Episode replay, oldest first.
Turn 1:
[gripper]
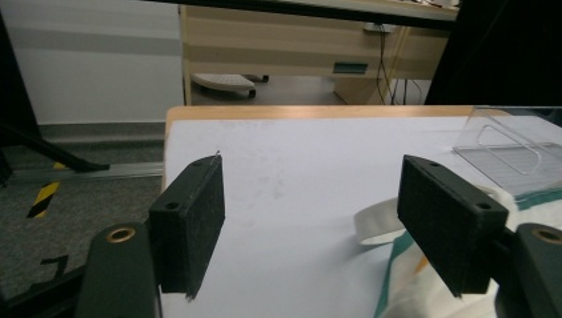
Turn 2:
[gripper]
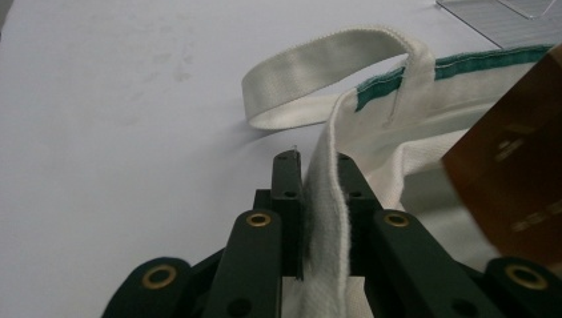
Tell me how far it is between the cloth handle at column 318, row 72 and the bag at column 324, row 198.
6.0 centimeters.
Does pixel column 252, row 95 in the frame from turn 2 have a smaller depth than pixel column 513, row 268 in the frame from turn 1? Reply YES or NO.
NO.
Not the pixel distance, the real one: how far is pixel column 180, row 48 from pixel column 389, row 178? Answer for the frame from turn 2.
19.9 centimeters.
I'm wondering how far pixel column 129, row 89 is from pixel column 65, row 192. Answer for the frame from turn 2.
8.5 centimeters.
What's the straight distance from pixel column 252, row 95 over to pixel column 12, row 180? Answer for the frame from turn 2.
13.7 centimeters.
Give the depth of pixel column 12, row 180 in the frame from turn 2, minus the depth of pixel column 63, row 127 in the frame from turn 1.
-113.5 centimeters.
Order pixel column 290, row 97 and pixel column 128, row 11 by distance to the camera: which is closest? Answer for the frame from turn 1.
Pixel column 128, row 11.
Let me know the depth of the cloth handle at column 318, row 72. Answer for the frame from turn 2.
12.0 centimeters.
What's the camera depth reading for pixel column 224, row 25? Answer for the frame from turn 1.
128.7 centimeters.
